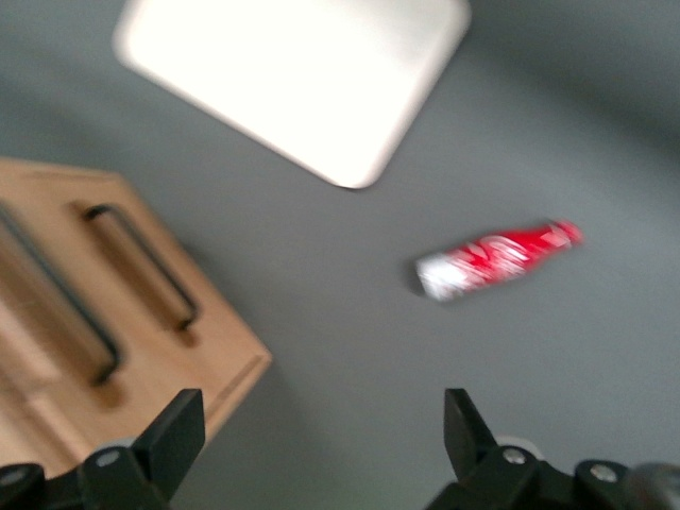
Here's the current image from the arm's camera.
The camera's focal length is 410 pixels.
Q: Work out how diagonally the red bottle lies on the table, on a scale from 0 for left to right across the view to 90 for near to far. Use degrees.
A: 21
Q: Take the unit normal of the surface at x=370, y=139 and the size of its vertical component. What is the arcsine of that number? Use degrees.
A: 90
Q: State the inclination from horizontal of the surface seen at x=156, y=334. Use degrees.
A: 89
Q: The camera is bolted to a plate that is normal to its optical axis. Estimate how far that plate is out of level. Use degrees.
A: 11
